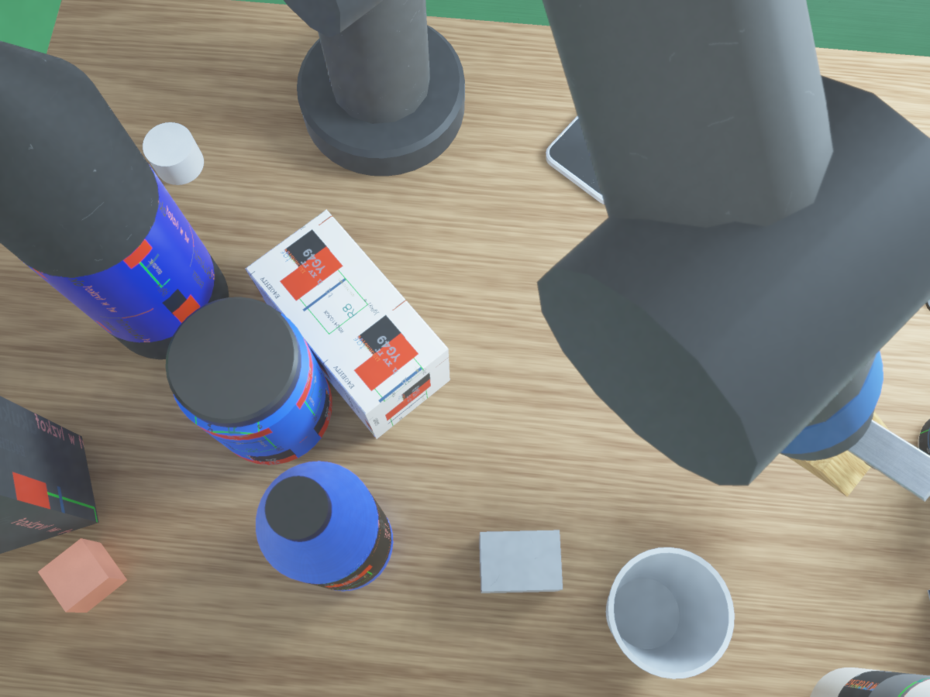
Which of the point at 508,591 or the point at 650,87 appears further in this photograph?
the point at 508,591

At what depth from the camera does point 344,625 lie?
569mm

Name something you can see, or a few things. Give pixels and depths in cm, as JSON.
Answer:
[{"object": "block", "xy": [520, 561], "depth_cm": 54.8}, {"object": "jar", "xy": [249, 380], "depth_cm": 49.2}]

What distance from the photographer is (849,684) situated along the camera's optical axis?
0.516 meters

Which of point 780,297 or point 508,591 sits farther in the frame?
point 508,591

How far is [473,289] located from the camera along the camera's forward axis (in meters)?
0.640

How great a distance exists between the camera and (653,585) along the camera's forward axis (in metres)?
0.573

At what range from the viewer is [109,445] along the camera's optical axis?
60.4 cm

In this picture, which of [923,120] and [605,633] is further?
[923,120]

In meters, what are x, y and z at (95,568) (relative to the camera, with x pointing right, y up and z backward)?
(-0.233, -0.138, -0.548)

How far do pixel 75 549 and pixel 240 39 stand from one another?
1.358ft

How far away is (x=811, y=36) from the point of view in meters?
0.258

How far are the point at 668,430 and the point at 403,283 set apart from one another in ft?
1.203

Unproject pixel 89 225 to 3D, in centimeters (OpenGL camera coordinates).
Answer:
(-18.8, 6.2, -43.6)

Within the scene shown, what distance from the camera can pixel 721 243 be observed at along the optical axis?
0.255m

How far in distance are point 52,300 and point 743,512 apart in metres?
0.515

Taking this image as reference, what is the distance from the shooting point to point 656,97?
24.7cm

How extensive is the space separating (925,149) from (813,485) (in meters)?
0.379
